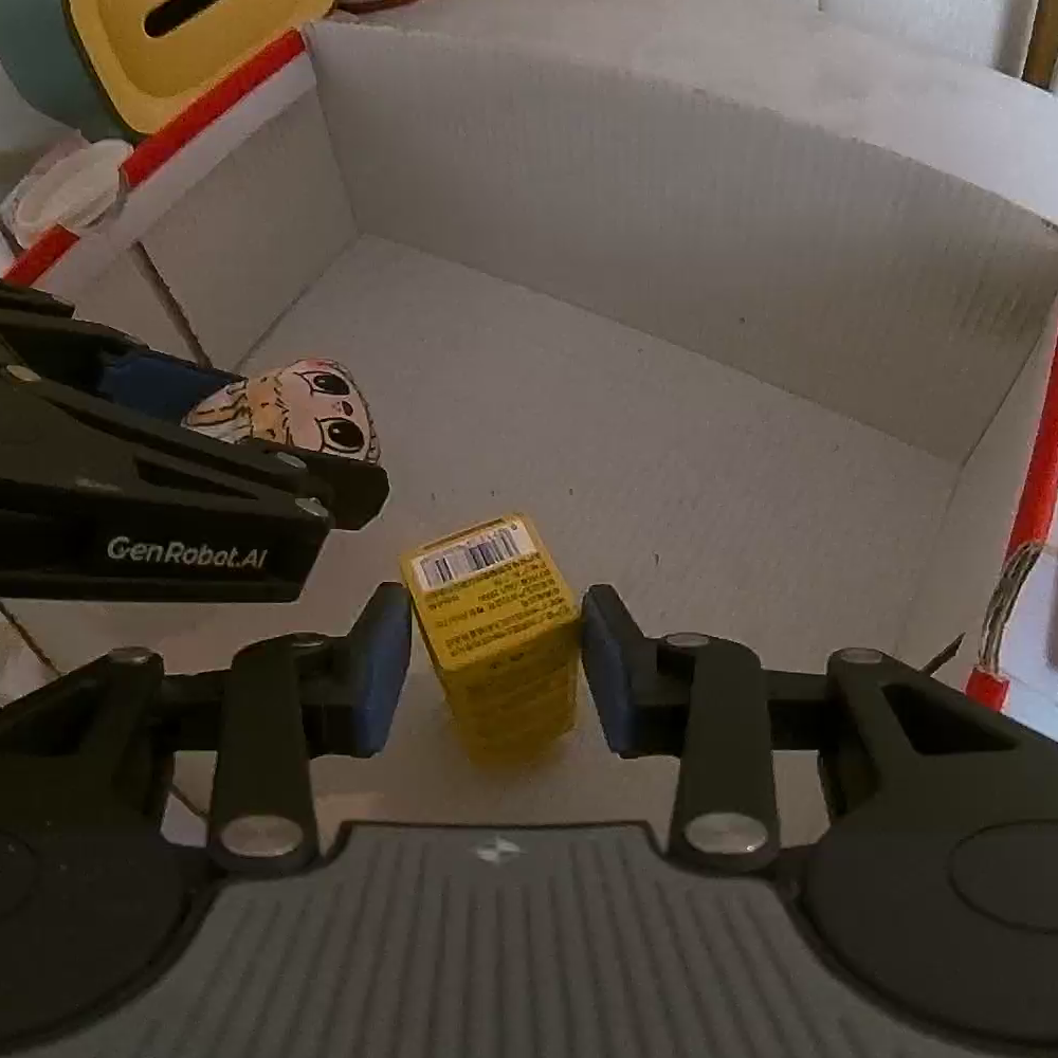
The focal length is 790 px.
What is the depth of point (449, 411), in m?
0.289
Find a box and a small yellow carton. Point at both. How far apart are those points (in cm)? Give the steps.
Box: pixel (764, 364), depth ≈ 26.9 cm
Small yellow carton: pixel (499, 617), depth ≈ 11.9 cm
Difference across the image ≈ 10.7 cm
Depth difference = 26.9 − 11.9 = 15.0 cm
Total distance = √(difference across the image² + depth difference²) = √(10.7² + 15.0²) = 18.4 cm
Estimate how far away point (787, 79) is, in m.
0.386
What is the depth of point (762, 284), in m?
0.244
